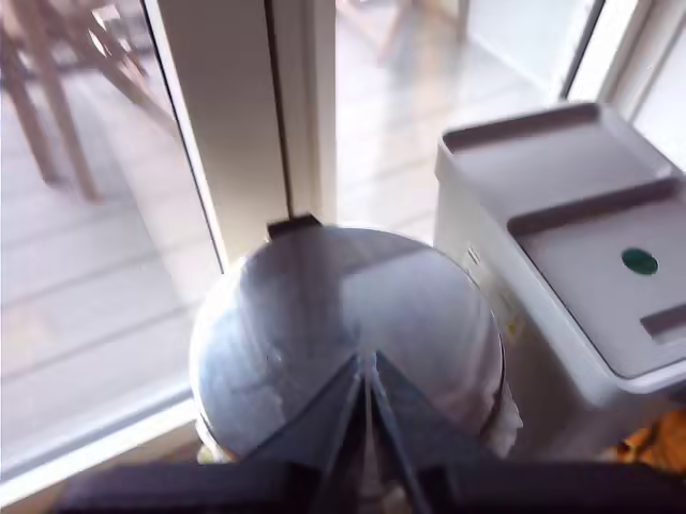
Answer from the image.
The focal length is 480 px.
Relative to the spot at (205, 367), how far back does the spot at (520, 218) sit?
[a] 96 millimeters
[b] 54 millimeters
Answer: [a] 96 millimeters
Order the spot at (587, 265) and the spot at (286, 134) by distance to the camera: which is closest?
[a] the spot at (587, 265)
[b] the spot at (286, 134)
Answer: [a] the spot at (587, 265)
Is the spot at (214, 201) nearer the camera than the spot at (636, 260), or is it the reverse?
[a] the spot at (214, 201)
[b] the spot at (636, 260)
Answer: [b] the spot at (636, 260)
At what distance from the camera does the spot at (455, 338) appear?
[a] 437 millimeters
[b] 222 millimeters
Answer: [a] 437 millimeters
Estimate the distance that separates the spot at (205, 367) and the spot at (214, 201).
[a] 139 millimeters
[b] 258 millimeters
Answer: [b] 258 millimeters
